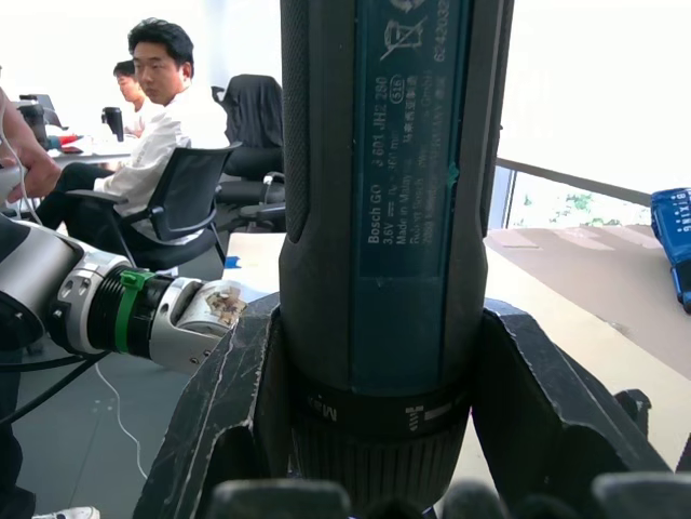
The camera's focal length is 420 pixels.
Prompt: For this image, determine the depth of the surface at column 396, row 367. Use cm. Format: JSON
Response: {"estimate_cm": 7.0}

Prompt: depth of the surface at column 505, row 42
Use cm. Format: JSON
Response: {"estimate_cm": 6.2}

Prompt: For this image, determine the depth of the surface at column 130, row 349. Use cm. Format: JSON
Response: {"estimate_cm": 26.5}

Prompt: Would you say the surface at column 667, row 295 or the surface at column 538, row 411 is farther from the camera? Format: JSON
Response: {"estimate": "surface at column 667, row 295"}

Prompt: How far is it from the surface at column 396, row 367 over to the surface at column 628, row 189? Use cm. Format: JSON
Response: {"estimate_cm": 114.6}

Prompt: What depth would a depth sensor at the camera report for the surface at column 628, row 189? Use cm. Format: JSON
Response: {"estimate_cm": 100.1}

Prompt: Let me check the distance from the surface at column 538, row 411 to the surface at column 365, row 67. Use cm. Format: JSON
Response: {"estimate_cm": 5.4}

